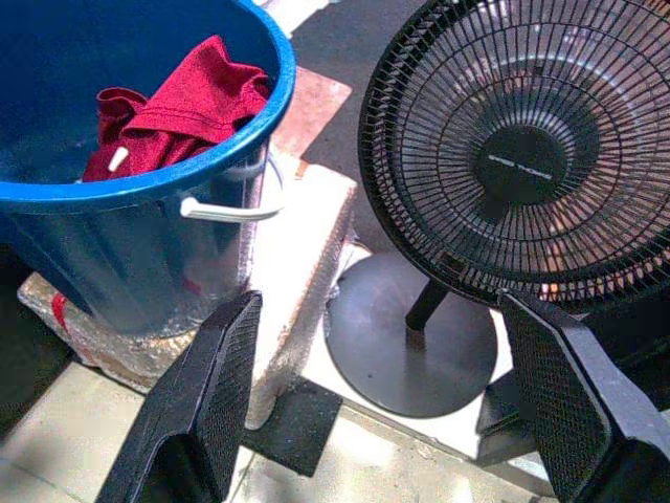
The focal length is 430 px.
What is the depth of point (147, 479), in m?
0.062
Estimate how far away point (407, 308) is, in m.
0.831
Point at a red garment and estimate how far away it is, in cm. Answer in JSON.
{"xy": [178, 106], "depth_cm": 37.7}
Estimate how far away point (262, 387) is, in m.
0.528
